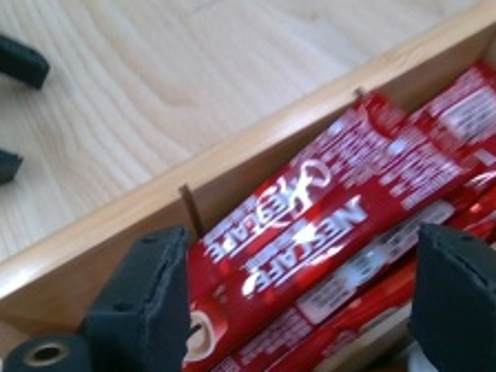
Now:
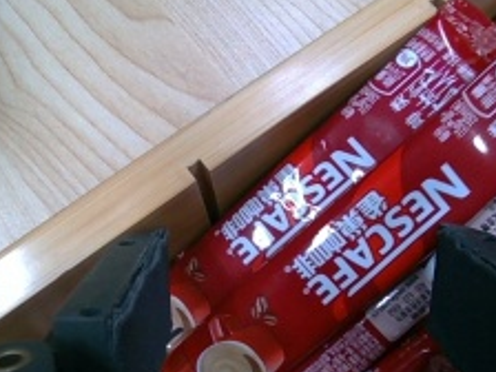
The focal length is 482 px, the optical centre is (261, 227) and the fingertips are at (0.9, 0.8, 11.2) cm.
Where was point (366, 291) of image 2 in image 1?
[288, 284]
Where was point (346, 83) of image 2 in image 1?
[292, 141]
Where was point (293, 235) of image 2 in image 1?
[248, 243]
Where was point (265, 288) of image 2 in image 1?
[224, 278]
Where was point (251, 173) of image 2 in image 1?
[226, 200]
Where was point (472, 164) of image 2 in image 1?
[371, 201]
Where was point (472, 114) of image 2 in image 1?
[372, 168]
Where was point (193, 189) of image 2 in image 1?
[181, 203]
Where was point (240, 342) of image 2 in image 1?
[201, 313]
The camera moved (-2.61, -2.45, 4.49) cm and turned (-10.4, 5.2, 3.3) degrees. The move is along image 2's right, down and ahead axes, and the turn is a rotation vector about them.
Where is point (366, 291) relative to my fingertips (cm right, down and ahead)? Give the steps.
Same point in image 1: (288, 284)
Lens distortion: small
Without the rotation = (288, 284) rotated by (10.4, -5.2, -3.3) degrees = (245, 196)
Shift in x = 245 - 366 = -121 px
Pixels from centre = 245 - 261 = -16 px
Depth = (focal length × move right - pixels from centre × move ahead) / shift = (482 × (-2.61) - (-16) × 4.49) / (-121) = (-1258.02 - (-71.84)) / (-121) = -1186.18 / (-121) = 9.8 cm
Right of the camera = (x - centre x) × depth / focal length = (366 - 261) × 9.8 / 482 = 2.1 cm
Down from the camera = (y - centre y) × depth / focal length = (291 - 227) × 9.8 / 482 = 1.3 cm
Offset = (right, down, depth) - fingertips = (2.1, 1.3, 9.8) - (0.9, 0.8, 11.2) = (1.2, 0.5, -1.4) cm
If I closed now, would that point be between the fingertips? yes
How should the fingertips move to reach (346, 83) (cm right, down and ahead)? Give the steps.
Same point in image 1: (292, 141)
Lens distortion: small
Without the rotation = (292, 141) rotated by (10.4, -5.2, -3.3) degrees = (241, 46)
Shift in x = 241 - 346 = -105 px
Pixels from centre = 241 - 261 = -20 px
Depth = (focal length × move right - pixels from centre × move ahead) / shift = (482 × (-2.61) - (-20) × 4.49) / (-105) = (-1258.02 - (-89.8)) / (-105) = -1168.22 / (-105) = 11.1 cm
Right of the camera = (x - centre x) × depth / focal length = (346 - 261) × 11.1 / 482 = 2.0 cm
Down from the camera = (y - centre y) × depth / focal length = (83 - 227) × 11.1 / 482 = -3.3 cm
Offset = (right, down, depth) - fingertips = (2.0, -3.3, 11.1) - (0.9, 0.8, 11.2) = (1.1, -4.1, -0.1) cm
If I closed now, would that point be between the fingertips? no
